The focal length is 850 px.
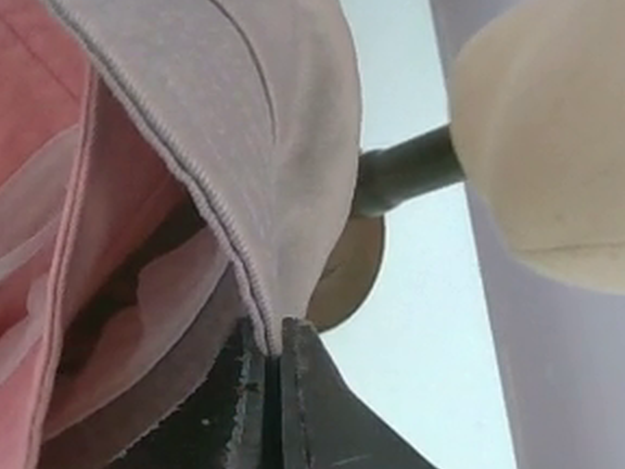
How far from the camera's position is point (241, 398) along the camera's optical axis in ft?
0.336

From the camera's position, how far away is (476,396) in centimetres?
62.4

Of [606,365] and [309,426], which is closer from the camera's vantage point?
[309,426]

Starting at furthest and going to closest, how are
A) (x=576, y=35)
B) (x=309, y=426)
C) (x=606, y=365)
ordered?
(x=606, y=365), (x=576, y=35), (x=309, y=426)

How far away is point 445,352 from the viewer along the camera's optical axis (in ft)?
2.015

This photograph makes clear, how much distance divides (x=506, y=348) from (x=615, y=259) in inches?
16.02

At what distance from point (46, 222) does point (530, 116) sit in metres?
0.162

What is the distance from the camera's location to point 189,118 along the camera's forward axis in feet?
0.444

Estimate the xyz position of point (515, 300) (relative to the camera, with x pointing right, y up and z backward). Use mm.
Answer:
(159, -52, -677)

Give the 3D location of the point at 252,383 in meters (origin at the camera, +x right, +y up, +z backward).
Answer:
(-0.008, -0.019, -0.108)

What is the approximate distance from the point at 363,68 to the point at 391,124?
0.046m

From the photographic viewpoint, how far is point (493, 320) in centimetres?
66.4

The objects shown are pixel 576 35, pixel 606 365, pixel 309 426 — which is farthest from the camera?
pixel 606 365

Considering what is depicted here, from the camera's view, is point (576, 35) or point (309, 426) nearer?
point (309, 426)

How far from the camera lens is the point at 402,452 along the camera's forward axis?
0.087 metres

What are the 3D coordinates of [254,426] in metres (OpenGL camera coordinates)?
(-0.006, -0.021, -0.095)

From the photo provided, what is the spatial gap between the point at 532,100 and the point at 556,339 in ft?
1.351

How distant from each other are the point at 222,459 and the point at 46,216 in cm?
13.9

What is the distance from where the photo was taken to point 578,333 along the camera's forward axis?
0.646 metres

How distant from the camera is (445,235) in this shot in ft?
2.085

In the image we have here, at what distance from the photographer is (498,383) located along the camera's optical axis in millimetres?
641

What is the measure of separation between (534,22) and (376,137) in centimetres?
30.8
